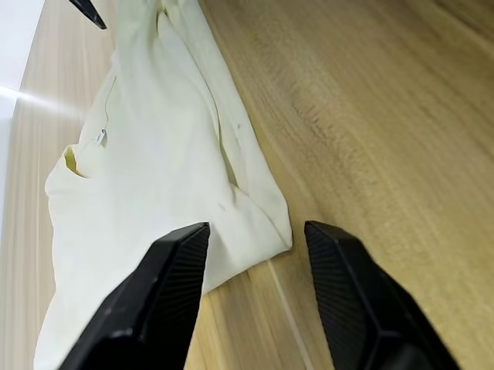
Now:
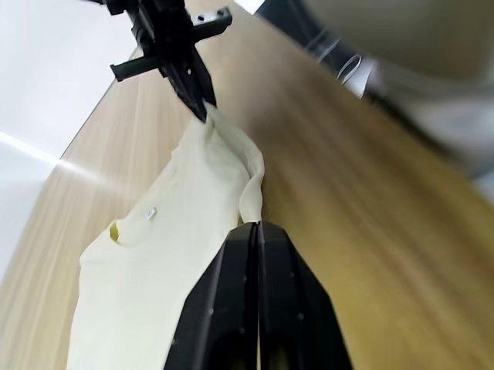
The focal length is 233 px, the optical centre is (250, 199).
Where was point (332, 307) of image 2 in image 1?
on the gripper
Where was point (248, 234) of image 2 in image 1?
on the gripper
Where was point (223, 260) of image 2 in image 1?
on the gripper
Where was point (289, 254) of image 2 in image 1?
on the gripper
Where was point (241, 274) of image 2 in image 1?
on the gripper
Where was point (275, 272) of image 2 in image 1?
on the gripper
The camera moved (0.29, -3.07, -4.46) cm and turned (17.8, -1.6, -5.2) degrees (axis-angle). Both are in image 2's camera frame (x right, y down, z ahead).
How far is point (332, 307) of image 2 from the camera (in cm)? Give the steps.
Match in image 1: it moves with the camera, so can't triangulate
Depth ≈ 6.0 cm
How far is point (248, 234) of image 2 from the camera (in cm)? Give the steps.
Match in image 1: it moves with the camera, so can't triangulate
Depth ≈ 8.0 cm
